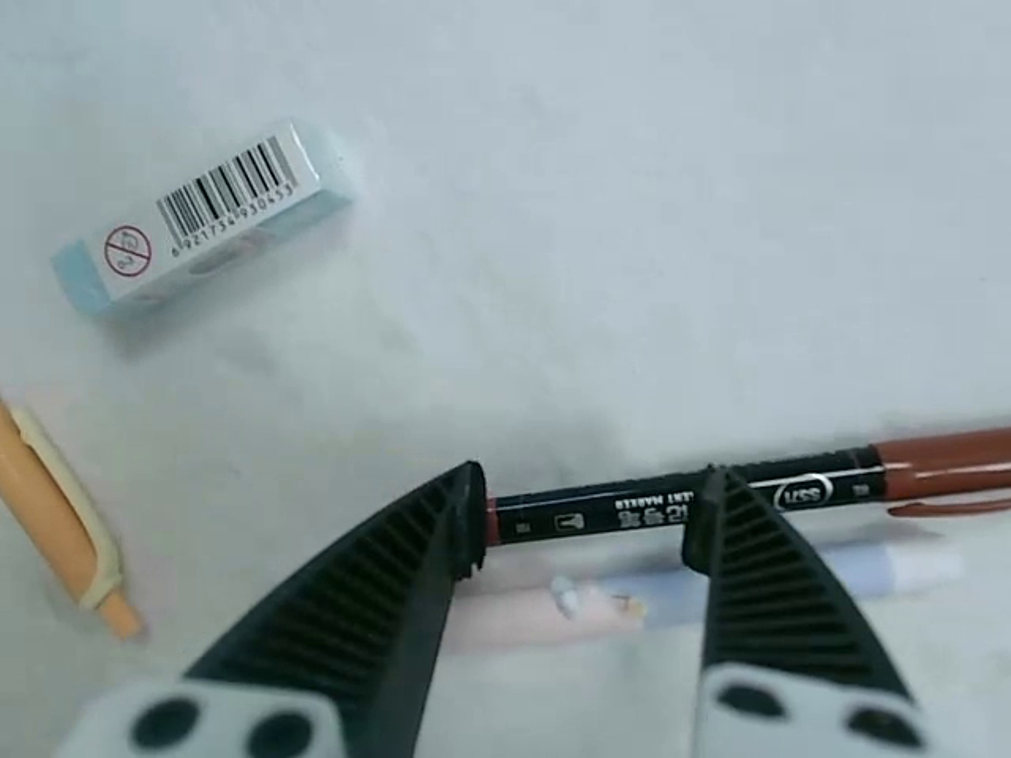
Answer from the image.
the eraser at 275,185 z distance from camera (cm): 13.6
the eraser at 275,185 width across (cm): 1.8
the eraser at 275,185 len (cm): 6.1
